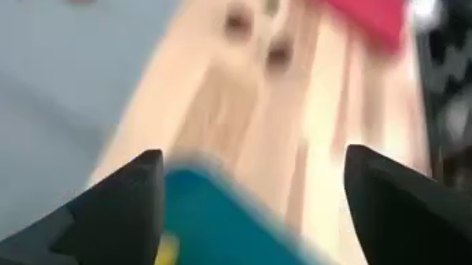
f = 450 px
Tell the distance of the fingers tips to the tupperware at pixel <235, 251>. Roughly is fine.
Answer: 12 centimetres.
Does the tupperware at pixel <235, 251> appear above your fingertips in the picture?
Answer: No.
